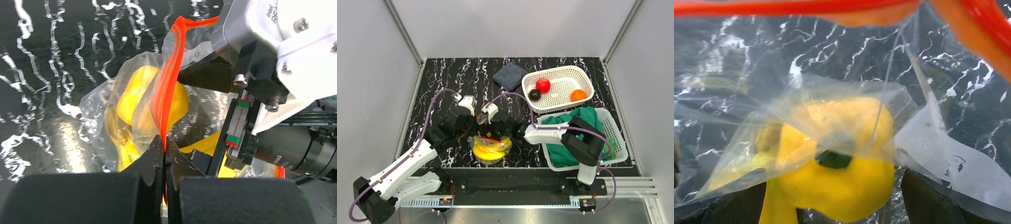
lateral move to align with the zip strip at (791, 8) (mm)	42 to the left
TCP to the zip strip at (791, 8) along tool axis (mm)	174
